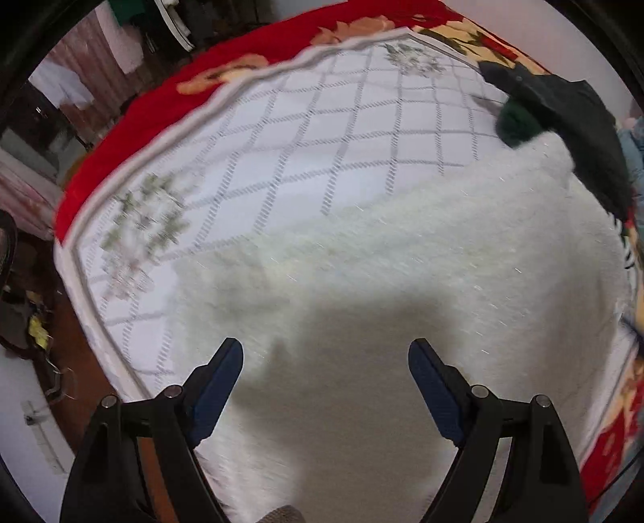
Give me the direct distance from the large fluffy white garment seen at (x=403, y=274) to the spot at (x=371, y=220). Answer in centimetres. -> Around 5.3 centimetres, point to point.
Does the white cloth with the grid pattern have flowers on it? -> Yes, it has floral designs on it.
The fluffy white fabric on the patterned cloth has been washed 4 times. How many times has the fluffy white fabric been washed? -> The fluffy white fabric has been washed 4 times.
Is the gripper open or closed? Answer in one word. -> Open
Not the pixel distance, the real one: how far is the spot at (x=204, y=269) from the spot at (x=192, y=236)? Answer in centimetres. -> It's about 3.6 centimetres.
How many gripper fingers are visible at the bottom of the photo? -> Two fingers
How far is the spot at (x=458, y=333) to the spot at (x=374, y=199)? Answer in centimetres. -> Best guess: 14.0 centimetres.
